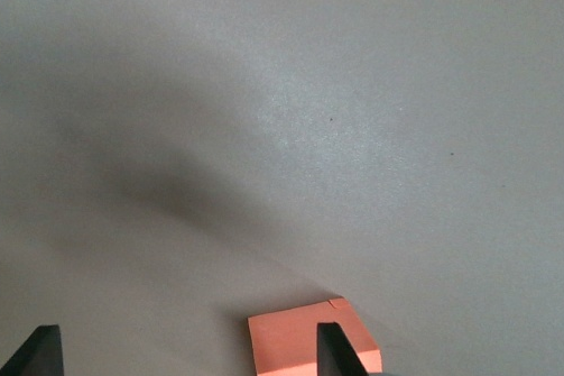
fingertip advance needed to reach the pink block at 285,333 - 7.4 centimeters.
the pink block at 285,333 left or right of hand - Right.
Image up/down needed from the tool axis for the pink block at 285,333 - Down.
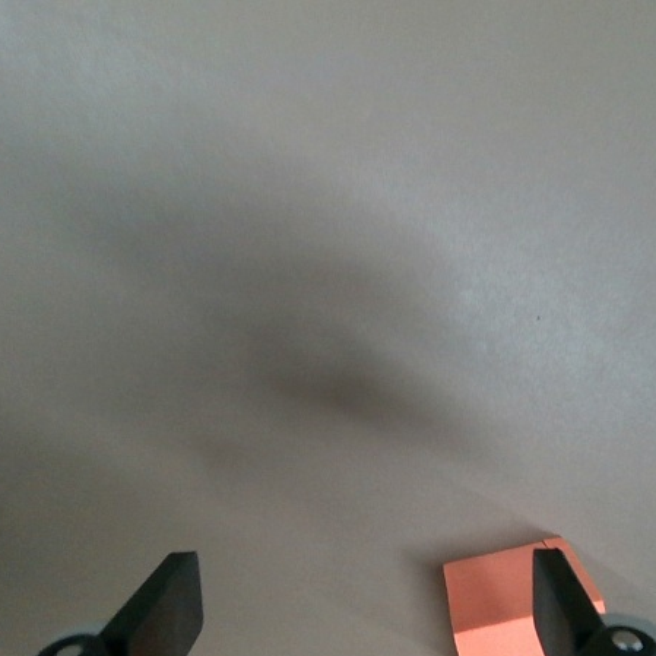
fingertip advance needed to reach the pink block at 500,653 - 5.5 centimeters.
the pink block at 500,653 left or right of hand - Right.
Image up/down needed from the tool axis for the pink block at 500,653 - Down.
